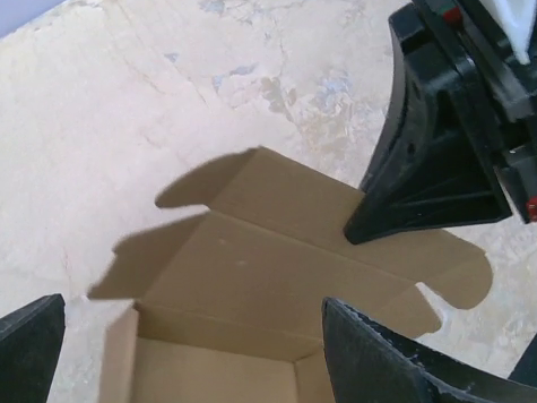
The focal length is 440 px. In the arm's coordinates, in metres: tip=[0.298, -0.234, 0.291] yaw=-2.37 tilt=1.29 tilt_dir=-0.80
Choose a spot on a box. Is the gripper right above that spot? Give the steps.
Box: pixel (216, 385)
Where the gripper would land: (195, 380)
Error right in the picture ≈ 0.016 m
Error up in the picture ≈ -0.002 m
Picture right, in the arm's axes = (cos(yaw), sin(yaw)) = (cos(-2.37), sin(-2.37)) = (-0.717, -0.697)
Picture up, in the arm's axes = (-sin(yaw), cos(yaw)) = (0.697, -0.717)
Move = error right · picture right + error up · picture up = 0.016 · (-0.717, -0.697) + (-0.002) · (0.697, -0.717) = (-0.013, -0.010) m
Target = tip + move = (0.298, -0.234) + (-0.013, -0.010) = (0.285, -0.244) m
Distance to move = √((-0.013)² + (-0.010)²) = 0.016 m
Lined up (within 0.02 m)? 0.016 < 0.02, so yes
